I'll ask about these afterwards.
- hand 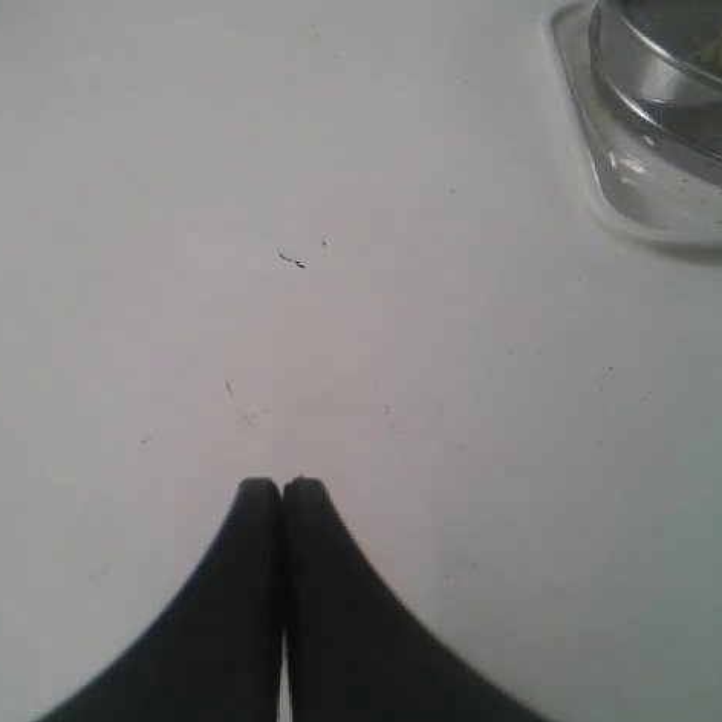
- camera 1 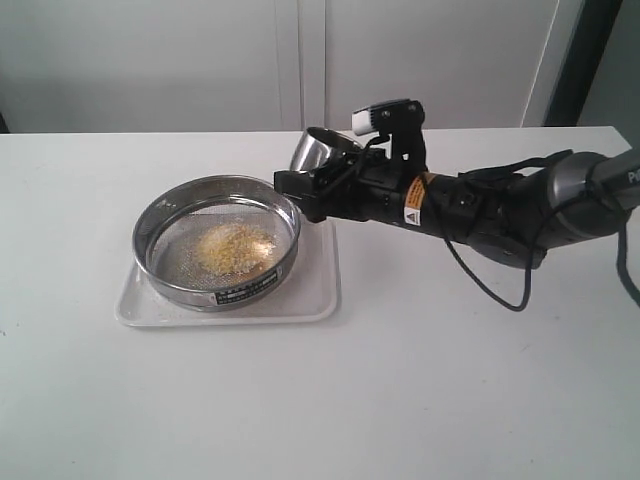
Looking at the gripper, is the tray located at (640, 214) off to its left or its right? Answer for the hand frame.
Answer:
Right.
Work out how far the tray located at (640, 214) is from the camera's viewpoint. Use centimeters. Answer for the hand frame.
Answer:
Around 31.1cm.
